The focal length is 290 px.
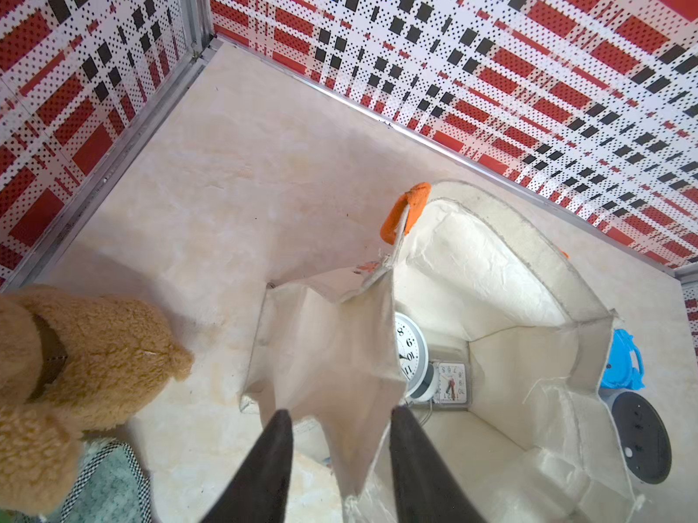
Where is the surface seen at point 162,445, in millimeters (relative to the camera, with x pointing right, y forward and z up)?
(-205, 317, -189)

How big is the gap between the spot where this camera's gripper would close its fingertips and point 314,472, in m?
0.32

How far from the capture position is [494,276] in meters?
0.31

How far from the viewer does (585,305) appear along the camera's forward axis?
0.28 meters

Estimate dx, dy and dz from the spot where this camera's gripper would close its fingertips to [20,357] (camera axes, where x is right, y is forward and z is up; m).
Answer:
(-0.215, 0.092, -0.010)

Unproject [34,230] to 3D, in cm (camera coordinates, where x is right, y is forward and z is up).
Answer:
(-41.5, 37.3, 3.8)

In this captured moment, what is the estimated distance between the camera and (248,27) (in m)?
0.53

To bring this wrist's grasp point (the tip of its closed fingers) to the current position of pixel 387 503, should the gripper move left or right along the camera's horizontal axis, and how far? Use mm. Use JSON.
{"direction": "right", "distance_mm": 28}

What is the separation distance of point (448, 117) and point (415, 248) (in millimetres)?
389

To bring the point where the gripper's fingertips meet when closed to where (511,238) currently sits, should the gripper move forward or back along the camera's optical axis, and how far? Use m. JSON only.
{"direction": "forward", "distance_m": 0.189}

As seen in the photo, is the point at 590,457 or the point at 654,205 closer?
the point at 590,457

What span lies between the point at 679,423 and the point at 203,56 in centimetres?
108.8

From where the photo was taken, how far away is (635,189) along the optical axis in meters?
0.64

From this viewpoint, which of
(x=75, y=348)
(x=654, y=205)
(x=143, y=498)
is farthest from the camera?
(x=654, y=205)

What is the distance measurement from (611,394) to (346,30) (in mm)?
716

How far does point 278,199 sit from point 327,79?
29.4 cm

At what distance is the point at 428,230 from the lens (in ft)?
1.04

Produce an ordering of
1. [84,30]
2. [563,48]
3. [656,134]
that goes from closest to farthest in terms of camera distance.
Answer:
[84,30] < [563,48] < [656,134]

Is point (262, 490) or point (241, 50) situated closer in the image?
point (262, 490)

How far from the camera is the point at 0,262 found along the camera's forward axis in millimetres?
343

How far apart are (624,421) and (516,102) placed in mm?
521

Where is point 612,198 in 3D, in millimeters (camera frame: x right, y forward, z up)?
(584, 670, 131)

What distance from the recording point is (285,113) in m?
0.52

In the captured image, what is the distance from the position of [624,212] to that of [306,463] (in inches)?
32.69

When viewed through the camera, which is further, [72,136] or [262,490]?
[72,136]

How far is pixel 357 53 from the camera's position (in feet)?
1.75

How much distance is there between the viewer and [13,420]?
6.31 inches
